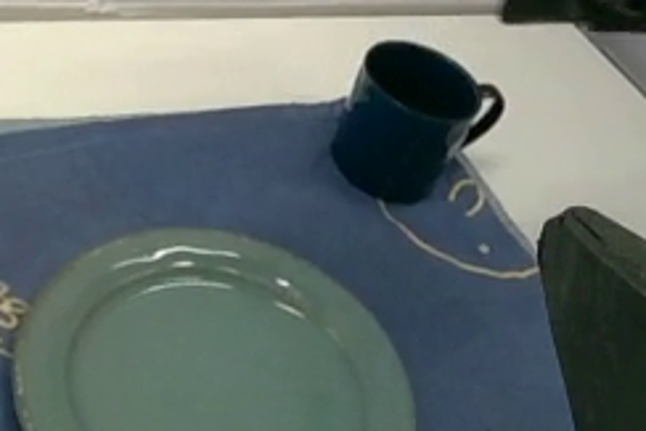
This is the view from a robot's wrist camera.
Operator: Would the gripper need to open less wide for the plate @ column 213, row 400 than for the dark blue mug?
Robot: no
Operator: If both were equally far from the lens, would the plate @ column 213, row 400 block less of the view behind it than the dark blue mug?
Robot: no
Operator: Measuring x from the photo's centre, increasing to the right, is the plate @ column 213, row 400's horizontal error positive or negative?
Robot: negative
